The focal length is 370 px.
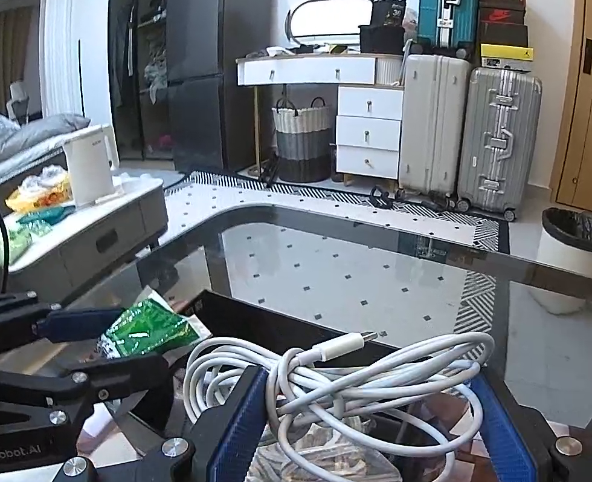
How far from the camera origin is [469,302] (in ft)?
1.302

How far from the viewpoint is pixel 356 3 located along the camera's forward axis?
1884mm

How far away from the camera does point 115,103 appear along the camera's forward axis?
2702 millimetres

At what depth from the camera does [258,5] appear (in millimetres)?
2103

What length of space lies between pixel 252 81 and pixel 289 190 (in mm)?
701

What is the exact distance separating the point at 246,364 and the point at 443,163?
1779 mm

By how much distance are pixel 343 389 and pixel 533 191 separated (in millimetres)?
2300

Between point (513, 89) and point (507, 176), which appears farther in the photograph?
point (507, 176)

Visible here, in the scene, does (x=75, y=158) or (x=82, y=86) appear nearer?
(x=75, y=158)

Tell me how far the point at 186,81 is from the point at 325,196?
1244mm

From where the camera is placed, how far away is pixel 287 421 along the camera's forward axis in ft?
0.354

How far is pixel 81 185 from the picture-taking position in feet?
3.330

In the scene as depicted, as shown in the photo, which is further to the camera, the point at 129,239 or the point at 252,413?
the point at 129,239

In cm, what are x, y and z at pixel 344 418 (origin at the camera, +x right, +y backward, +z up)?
(1.4, -11.1, -5.8)

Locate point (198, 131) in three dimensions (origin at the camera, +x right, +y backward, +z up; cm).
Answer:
(-66.0, -231.9, 71.8)

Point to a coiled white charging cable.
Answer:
(353, 377)

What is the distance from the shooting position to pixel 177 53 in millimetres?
2164

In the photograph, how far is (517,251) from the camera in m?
1.332

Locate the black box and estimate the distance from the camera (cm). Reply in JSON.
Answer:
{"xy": [263, 325], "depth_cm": 25.9}
